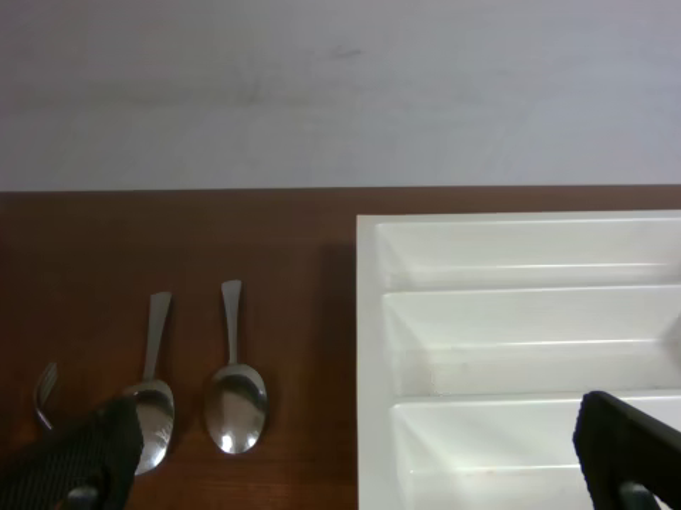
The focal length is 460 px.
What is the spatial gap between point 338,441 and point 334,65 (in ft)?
1.435

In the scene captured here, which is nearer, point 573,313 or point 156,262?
point 573,313

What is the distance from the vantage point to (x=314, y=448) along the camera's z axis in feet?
0.937

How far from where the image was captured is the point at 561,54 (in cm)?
52.9

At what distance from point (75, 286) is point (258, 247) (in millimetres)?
180

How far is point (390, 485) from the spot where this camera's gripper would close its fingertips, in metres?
0.135

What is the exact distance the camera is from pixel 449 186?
620mm

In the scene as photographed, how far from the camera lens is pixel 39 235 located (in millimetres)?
554

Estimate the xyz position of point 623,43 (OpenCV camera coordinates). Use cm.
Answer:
(33.0, -24.7, 51.7)

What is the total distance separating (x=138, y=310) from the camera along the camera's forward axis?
0.418 m

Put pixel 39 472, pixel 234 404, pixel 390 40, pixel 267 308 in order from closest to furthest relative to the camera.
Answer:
1. pixel 39 472
2. pixel 234 404
3. pixel 267 308
4. pixel 390 40

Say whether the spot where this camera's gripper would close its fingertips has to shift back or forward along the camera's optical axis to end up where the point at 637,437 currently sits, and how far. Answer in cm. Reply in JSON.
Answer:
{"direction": "back", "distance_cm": 2.2}

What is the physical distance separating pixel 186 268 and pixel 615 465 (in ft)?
1.464

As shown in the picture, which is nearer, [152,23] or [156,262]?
[156,262]

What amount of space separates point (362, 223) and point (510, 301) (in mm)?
150

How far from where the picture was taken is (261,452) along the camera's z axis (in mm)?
285

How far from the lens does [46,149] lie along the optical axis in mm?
637

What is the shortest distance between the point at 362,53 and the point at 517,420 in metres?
0.452

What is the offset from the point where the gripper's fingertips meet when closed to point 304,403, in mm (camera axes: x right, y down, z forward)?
(-28, 68, 222)

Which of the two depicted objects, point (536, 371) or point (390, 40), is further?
point (390, 40)

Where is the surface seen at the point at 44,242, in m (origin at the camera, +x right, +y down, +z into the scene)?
(-0.338, -0.014, 0.539)

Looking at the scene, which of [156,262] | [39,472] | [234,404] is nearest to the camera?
[39,472]

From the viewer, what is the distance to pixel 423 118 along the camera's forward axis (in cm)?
57.8

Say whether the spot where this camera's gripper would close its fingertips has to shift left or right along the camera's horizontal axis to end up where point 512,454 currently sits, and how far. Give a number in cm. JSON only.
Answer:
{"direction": "right", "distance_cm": 9.7}

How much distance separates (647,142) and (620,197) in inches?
3.19

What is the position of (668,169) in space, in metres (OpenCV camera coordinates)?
(0.433, -0.113, 0.582)

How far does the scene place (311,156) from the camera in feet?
2.016
